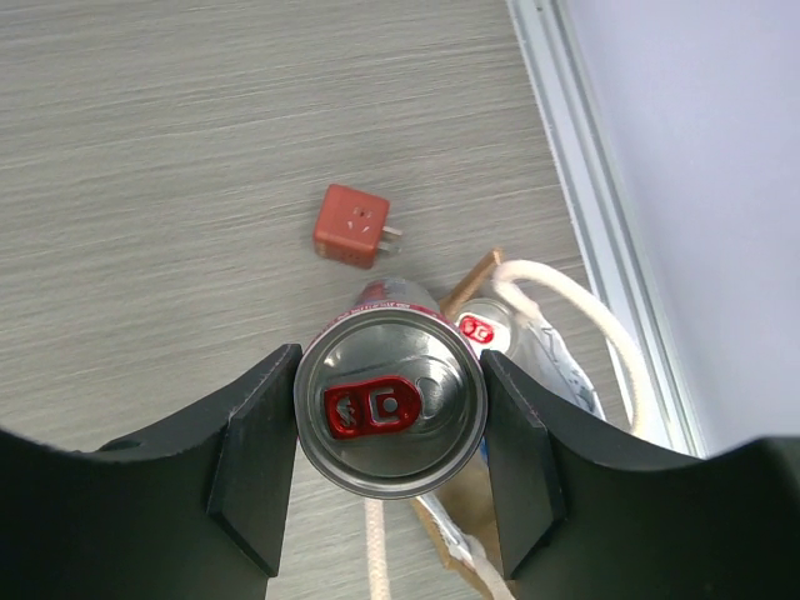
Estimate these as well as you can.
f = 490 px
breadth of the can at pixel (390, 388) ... 5.1cm
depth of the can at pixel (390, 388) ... 12.5cm
